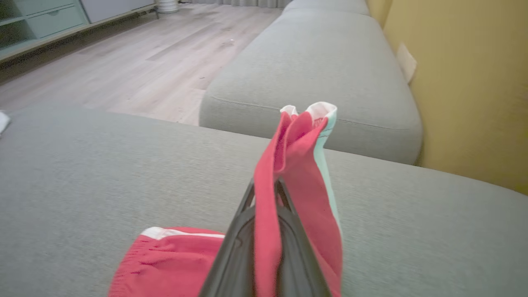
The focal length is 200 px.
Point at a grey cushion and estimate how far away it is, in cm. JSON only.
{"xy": [318, 58], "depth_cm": 59.6}
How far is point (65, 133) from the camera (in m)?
0.338
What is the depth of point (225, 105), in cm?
50.1
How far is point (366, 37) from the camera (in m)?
0.789
